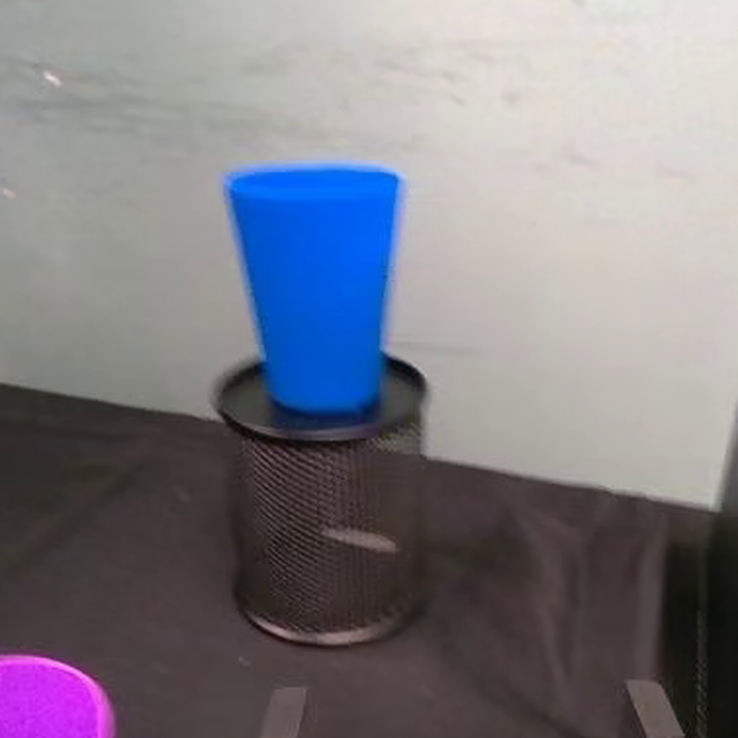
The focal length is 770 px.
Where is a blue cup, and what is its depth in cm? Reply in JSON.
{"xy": [318, 228], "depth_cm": 25.1}
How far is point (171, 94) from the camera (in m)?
0.71
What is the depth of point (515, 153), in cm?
64.9
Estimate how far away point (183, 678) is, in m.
0.30
